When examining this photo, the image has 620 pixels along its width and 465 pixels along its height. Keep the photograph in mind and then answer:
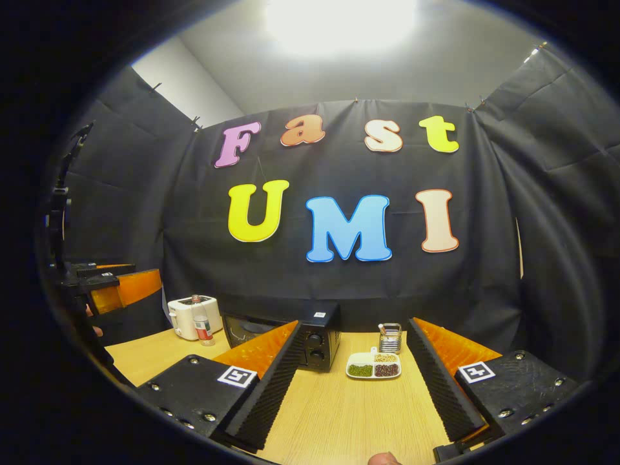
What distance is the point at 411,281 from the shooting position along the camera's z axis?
69.0 centimetres

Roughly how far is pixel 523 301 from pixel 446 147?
0.881m

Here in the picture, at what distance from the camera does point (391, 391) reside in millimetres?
328

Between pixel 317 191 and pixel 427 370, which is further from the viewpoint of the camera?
pixel 317 191

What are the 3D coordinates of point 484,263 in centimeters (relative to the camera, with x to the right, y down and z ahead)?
(67.4, 13.9, 59.6)

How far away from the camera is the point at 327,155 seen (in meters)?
0.883

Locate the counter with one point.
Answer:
(350, 420)

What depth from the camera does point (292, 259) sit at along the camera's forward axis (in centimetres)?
84.3

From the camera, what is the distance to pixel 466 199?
67.1 cm

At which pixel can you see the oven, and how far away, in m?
(314, 336), 0.470 m

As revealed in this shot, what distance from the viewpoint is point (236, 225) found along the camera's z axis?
95.2cm

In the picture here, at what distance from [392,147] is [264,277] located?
0.858 meters

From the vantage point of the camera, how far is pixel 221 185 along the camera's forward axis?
1.031 metres

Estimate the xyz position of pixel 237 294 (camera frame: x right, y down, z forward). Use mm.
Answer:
(-356, 322, 905)

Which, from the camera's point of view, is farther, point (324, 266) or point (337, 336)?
point (324, 266)

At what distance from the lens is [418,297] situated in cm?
67.2

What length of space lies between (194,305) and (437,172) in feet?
3.707

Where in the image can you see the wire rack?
(390, 337)

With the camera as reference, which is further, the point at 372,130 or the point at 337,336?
the point at 372,130

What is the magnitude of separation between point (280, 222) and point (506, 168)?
1.069m

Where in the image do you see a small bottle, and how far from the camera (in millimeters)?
(201, 326), 591 millimeters
